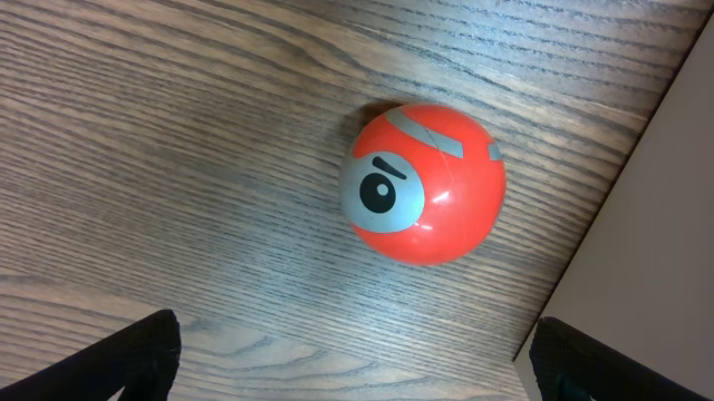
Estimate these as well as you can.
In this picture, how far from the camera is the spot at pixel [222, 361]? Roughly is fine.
about 0.21 m
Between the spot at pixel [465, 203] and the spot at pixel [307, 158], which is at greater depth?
the spot at pixel [307, 158]
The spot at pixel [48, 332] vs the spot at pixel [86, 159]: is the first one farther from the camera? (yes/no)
yes
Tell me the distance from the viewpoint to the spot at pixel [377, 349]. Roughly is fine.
about 0.20 m
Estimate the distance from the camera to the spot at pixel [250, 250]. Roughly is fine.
about 0.18 m
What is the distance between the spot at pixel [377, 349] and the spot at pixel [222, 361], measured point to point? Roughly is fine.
about 0.09 m
